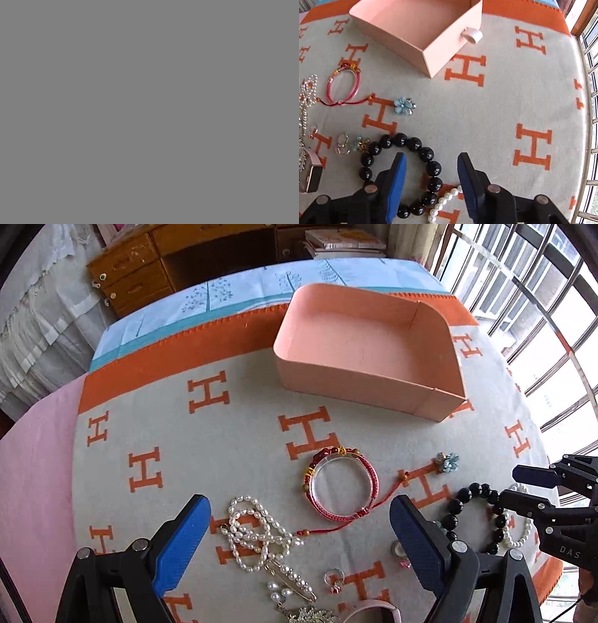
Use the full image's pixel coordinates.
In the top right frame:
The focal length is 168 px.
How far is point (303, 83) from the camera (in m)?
0.236
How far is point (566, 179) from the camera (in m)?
0.129
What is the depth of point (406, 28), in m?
0.222
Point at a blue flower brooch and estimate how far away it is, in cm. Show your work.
Location: (404, 106)
Opposite edges: (393, 104), (415, 107)
Size in pixels = sqrt((415 - 393)^2 + (107 - 104)^2) = 22 px
Actual size ≈ 2.4 cm
Distance from the camera = focal length * actual size / size in pixels = 168 * 2.4 / 22 = 18.3 cm
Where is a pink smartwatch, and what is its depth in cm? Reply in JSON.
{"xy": [304, 170], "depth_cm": 18.3}
